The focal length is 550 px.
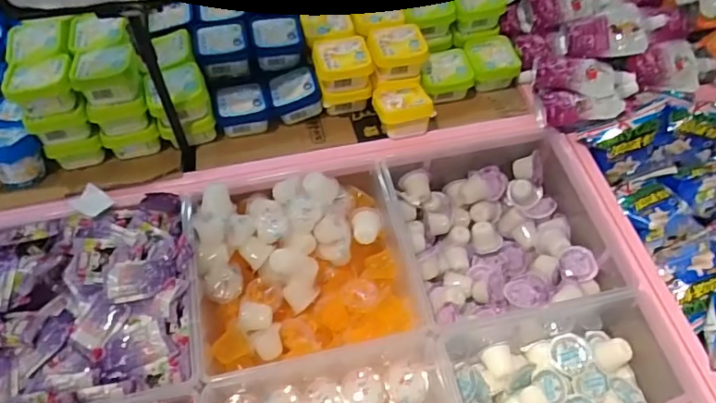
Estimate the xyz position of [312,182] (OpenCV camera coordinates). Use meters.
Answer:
(-0.058, -0.024, 0.692)

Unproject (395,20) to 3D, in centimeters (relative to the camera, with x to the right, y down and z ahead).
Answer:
(5.3, -25.6, 77.6)

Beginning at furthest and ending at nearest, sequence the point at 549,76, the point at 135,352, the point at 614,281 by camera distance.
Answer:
the point at 549,76
the point at 614,281
the point at 135,352

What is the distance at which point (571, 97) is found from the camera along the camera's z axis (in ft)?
2.426

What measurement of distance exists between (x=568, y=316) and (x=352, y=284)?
272mm

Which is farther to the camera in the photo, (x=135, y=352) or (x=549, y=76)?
(x=549, y=76)

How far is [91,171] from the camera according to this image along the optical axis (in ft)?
2.424

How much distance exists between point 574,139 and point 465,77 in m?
0.172

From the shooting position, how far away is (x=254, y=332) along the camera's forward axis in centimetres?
66.1

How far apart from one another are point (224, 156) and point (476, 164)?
0.355 metres

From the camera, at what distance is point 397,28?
2.511ft

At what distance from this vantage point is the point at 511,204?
79.7 centimetres

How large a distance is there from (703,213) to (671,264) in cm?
8.9

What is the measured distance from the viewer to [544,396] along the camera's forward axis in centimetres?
65.3

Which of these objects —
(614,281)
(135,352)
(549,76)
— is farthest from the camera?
(549,76)

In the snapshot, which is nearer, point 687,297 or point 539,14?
point 687,297

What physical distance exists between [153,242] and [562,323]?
511mm

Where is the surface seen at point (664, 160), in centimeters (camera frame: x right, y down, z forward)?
(41.6, -5.6, 74.5)

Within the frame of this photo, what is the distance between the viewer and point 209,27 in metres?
0.751

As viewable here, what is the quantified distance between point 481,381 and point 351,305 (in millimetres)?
182

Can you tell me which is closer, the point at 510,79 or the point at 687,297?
the point at 687,297

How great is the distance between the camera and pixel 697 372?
57.6cm

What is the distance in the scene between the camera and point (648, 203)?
0.720 m
